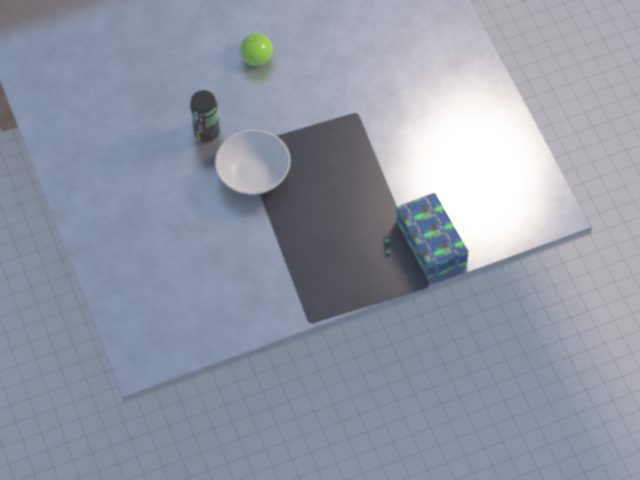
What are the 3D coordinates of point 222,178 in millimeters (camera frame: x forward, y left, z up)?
(4791, 228, 144)

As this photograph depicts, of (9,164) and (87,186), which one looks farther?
(9,164)

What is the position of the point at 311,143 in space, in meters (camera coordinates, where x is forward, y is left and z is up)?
(4.892, 0.020, 0.231)

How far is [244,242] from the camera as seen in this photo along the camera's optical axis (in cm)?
476.1

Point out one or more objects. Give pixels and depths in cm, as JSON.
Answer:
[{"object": "jar", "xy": [204, 115], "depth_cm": 479.7}]

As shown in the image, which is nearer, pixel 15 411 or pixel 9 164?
pixel 15 411

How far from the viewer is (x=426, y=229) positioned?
4693 mm

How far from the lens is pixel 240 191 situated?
4.765 metres

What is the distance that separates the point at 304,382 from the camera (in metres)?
5.290

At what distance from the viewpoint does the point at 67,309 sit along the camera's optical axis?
5407 mm

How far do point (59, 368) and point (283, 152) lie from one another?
3.080 feet

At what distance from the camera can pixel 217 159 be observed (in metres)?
4.812

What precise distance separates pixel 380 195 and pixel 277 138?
27.9 centimetres

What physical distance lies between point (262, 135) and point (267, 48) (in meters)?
0.241

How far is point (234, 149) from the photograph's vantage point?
485.7 cm

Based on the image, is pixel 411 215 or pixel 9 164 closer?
pixel 411 215

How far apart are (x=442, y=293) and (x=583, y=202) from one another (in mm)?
478

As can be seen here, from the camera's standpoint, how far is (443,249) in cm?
466.6
